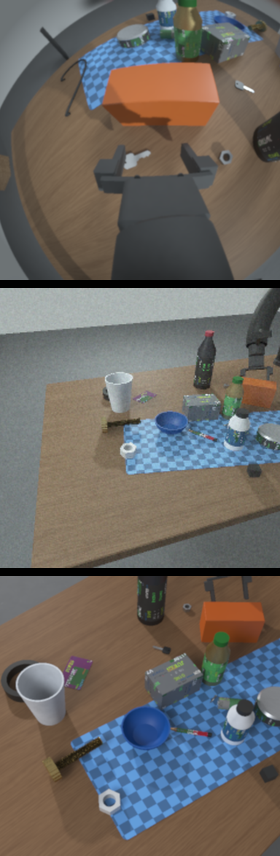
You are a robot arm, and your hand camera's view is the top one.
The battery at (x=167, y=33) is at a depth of 230 mm.
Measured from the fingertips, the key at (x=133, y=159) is 44 mm away.
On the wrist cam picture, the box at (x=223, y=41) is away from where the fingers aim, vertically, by 178 mm up.
